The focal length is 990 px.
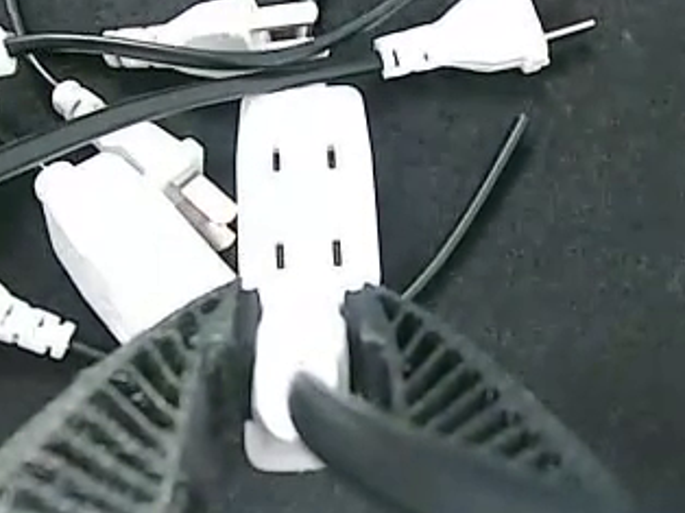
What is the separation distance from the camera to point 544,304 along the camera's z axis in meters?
0.224

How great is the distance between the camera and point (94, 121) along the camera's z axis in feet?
0.689

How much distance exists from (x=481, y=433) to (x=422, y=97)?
5.48 inches

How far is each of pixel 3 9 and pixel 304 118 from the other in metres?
0.082

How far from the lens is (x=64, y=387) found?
217mm

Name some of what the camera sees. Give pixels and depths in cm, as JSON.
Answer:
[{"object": "three-socket outlet strip", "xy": [306, 212], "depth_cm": 20.8}, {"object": "loose plug", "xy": [465, 42], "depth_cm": 23.0}]

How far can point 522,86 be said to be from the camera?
0.236 m

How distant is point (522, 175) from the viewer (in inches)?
9.09

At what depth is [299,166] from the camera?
0.211 meters

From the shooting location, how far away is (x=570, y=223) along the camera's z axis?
0.750ft

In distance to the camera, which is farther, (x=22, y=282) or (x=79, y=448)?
(x=22, y=282)

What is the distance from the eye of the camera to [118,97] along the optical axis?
0.233 metres

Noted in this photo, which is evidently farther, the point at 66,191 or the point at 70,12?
the point at 70,12

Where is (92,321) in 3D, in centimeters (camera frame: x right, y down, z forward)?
(-5.5, 1.4, 22.1)

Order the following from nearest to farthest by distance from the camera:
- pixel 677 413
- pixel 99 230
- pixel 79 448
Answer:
pixel 79 448 < pixel 99 230 < pixel 677 413

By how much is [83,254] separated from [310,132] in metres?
0.054

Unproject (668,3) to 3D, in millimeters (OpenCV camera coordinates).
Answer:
(81, -63, 242)
